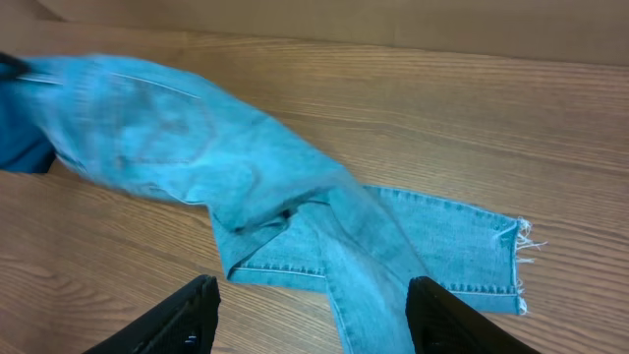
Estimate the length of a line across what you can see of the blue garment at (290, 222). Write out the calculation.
Actual span ≈ 64.6 cm
Endpoints: (38, 110), (491, 311)
Span in the image = √((491 - 38)² + (311 - 110)²) = 496 px
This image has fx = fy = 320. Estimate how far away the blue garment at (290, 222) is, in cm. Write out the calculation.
Depth = focal length × actual span / span in the image = 320 × 64.6 / 496 = 41.7 cm
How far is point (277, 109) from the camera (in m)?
0.572
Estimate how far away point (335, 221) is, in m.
0.472
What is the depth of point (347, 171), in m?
0.485
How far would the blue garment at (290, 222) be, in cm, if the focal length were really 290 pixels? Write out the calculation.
Depth = focal length × actual span / span in the image = 290 × 64.6 / 496 = 37.8 cm
